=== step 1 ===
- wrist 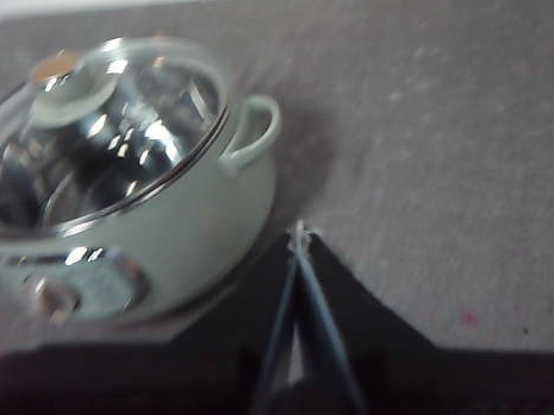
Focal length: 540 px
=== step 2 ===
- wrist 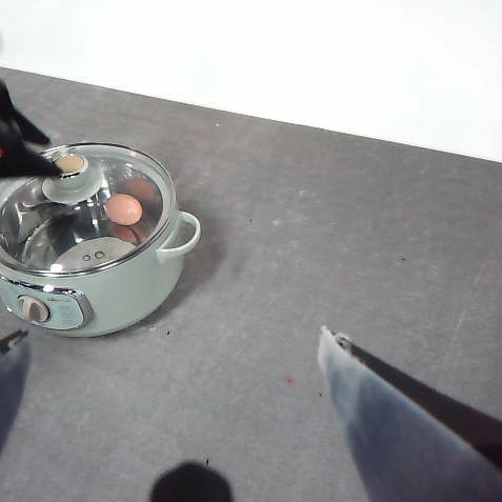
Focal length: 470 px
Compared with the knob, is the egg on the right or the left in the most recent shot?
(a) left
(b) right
(b) right
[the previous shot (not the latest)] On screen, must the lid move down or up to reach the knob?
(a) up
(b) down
(b) down
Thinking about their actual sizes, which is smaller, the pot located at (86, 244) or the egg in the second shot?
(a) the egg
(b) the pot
(a) the egg
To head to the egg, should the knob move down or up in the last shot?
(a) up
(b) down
(a) up
